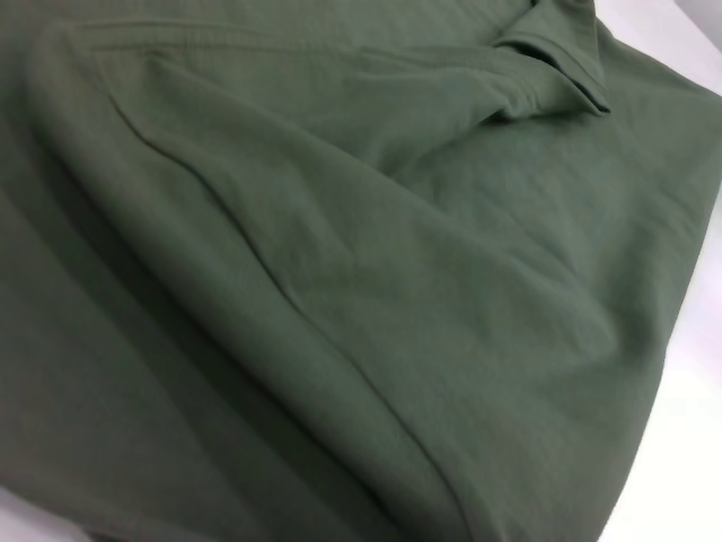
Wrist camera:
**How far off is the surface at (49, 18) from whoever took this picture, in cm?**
Around 25.4 centimeters.

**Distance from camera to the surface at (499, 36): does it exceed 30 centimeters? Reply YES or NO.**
YES

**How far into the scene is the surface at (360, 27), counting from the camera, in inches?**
Its depth is about 14.5 inches.

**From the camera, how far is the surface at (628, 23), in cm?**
62.2 centimeters from the camera.

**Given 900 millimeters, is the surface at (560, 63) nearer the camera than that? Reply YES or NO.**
YES

